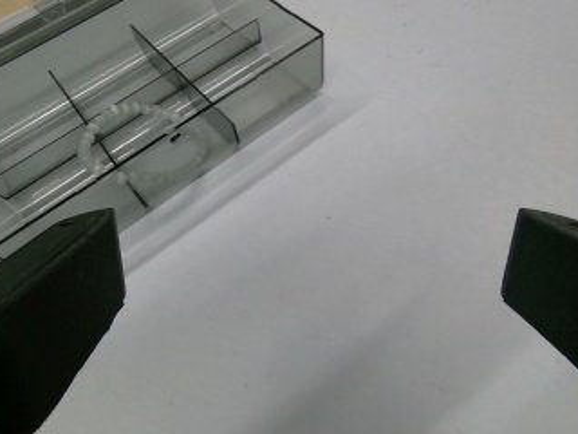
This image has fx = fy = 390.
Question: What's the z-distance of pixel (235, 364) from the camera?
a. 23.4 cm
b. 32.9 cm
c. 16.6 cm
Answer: c

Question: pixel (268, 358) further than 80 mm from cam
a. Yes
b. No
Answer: a

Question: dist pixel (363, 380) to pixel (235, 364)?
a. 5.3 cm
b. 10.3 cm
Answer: a

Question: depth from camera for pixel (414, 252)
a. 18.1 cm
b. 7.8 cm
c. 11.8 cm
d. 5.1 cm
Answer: a

